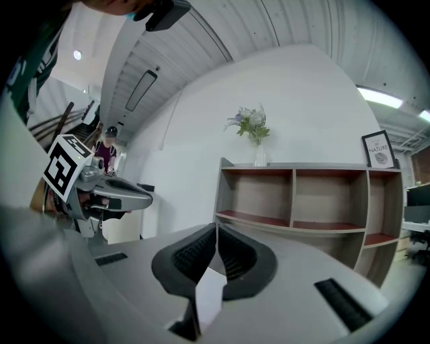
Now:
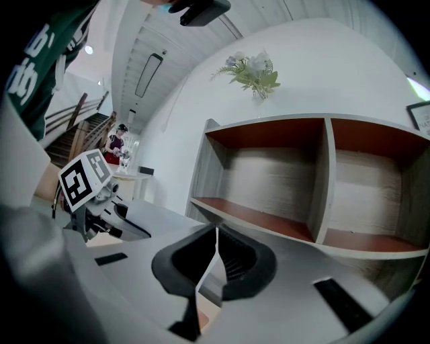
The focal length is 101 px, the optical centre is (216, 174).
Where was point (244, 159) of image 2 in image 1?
[245, 183]
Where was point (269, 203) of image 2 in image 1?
[262, 210]
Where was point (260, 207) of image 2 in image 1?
[257, 213]
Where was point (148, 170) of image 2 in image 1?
[148, 187]
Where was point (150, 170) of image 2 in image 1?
[150, 187]
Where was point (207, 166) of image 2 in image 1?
[223, 190]
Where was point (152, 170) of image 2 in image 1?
[153, 187]
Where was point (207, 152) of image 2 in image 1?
[222, 180]
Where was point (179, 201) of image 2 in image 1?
[192, 215]
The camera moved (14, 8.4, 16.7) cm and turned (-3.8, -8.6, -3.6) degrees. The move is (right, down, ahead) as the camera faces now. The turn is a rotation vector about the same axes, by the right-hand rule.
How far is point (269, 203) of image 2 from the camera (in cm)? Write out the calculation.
Match in image 1: (262, 210)
Lens distortion: too large to triangulate
Depth ≈ 27.7 cm
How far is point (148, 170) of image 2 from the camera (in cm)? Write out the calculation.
Match in image 1: (148, 187)
Lens distortion: too large to triangulate
Depth ≈ 107.8 cm
